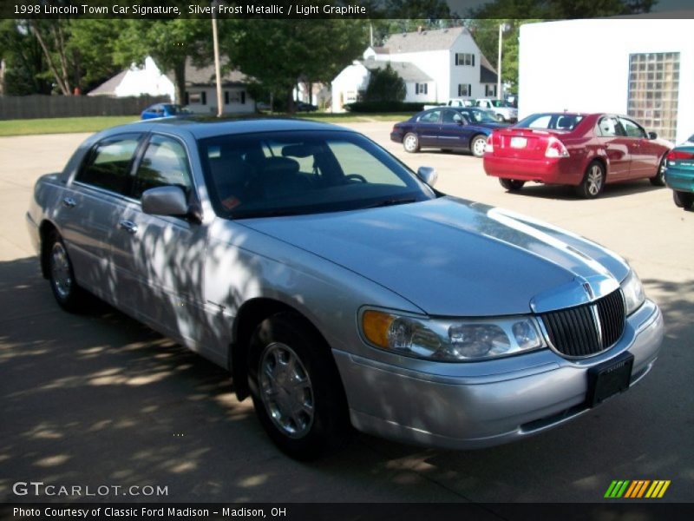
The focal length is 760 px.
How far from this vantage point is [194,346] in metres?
4.61

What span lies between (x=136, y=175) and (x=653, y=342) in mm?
3543

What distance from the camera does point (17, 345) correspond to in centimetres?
584

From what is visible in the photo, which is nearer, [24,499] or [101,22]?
[24,499]

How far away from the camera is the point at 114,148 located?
585cm

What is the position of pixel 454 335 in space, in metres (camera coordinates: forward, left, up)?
(3.30, -0.47, -0.33)

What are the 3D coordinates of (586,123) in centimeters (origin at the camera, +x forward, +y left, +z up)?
(1348, -426, 243)

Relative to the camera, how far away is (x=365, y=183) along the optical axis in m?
5.02

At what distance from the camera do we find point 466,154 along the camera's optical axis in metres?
24.3

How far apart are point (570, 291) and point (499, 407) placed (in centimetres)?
74

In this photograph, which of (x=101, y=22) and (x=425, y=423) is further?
(x=101, y=22)

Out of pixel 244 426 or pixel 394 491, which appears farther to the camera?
pixel 244 426

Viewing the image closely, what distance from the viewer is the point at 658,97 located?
20.1 m

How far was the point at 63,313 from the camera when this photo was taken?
661cm

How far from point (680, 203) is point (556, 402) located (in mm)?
9752

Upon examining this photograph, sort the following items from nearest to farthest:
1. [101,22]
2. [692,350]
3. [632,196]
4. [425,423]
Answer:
1. [425,423]
2. [692,350]
3. [632,196]
4. [101,22]

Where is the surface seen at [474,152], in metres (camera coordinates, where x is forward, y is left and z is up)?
(22.91, -3.87, 3.26)

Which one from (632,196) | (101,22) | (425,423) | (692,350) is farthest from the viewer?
(101,22)

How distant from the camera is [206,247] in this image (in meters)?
4.38

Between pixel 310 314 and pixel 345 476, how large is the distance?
33.1 inches

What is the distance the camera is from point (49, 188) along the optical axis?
21.6 feet

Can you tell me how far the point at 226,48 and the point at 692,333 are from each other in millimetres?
51154

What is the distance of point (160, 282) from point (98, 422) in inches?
36.5
